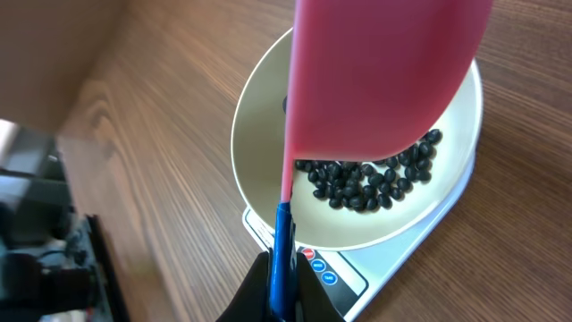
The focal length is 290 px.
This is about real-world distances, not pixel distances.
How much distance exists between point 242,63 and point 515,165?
1.077 ft

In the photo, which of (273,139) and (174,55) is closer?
(273,139)

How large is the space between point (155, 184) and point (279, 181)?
0.300m

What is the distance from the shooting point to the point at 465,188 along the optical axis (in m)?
0.221

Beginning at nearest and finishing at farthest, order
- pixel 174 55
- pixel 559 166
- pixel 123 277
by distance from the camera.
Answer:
1. pixel 559 166
2. pixel 123 277
3. pixel 174 55

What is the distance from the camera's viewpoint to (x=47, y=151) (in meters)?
1.844

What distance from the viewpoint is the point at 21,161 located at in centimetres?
181.7

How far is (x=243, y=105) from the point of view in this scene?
0.780ft

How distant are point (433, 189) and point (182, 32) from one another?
49.4cm

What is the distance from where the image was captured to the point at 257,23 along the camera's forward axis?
15.89 inches

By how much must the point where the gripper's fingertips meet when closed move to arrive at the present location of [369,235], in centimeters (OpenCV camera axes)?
(5.7, 1.5, 9.5)

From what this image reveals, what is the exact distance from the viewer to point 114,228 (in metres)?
0.509

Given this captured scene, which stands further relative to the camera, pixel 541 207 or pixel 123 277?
pixel 123 277

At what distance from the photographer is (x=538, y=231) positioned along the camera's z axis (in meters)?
0.192

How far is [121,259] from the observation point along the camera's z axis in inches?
18.78

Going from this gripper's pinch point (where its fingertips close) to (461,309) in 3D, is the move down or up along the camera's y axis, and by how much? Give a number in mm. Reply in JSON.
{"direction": "down", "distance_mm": 72}

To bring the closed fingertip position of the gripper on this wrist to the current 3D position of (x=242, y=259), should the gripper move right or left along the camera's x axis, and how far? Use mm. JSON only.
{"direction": "left", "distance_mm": 46}

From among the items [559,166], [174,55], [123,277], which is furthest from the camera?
[174,55]

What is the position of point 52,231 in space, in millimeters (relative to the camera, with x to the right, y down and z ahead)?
(-1640, 503, 2038)

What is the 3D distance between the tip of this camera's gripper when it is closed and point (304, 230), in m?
0.108

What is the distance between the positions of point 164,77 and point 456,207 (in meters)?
0.493

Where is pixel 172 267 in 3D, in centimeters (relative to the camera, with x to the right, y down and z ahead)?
(-15.3, 14.8, 39.8)

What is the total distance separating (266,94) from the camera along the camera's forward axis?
0.804 feet

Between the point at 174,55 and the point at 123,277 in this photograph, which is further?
the point at 174,55

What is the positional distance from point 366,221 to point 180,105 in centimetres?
36.8

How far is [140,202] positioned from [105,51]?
0.470m

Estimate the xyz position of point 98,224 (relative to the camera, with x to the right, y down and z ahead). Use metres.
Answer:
(-0.351, 0.121, 0.548)
